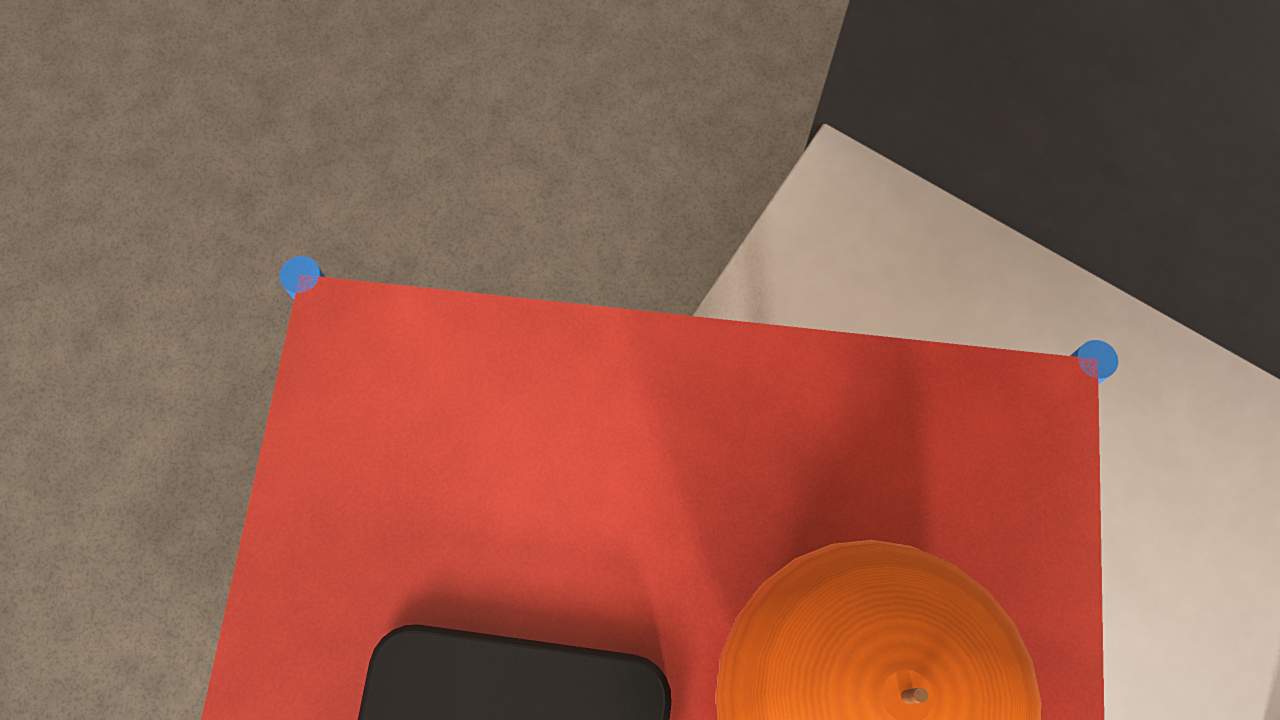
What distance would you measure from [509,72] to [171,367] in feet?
2.661

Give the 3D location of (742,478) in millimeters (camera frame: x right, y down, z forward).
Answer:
(26, 30, 280)

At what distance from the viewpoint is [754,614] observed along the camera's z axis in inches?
8.94

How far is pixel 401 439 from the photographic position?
0.282 metres

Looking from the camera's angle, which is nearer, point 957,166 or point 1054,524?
point 1054,524

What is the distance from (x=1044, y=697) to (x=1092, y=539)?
40 millimetres

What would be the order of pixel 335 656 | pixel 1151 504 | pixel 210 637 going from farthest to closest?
1. pixel 210 637
2. pixel 1151 504
3. pixel 335 656

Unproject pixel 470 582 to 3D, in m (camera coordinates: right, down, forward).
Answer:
(-0.041, 0.054, 0.271)

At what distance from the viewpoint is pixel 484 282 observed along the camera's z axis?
6.511 feet

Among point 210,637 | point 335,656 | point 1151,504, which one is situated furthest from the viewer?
point 210,637

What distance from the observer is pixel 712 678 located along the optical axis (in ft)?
0.868

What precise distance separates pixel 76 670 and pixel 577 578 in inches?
70.63

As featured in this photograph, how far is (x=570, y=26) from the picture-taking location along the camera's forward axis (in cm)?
215.0

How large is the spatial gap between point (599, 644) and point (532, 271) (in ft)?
5.738

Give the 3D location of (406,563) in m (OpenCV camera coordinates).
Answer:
(-0.057, 0.049, 0.272)

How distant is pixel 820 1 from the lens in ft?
7.125

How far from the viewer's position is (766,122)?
2.088 meters

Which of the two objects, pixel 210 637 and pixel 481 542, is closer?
pixel 481 542

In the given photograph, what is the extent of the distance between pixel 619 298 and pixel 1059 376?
1698 millimetres

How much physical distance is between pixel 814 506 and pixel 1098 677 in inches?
3.03

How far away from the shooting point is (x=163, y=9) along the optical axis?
2155 mm

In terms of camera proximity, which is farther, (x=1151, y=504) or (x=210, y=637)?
(x=210, y=637)

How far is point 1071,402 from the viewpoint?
286 millimetres
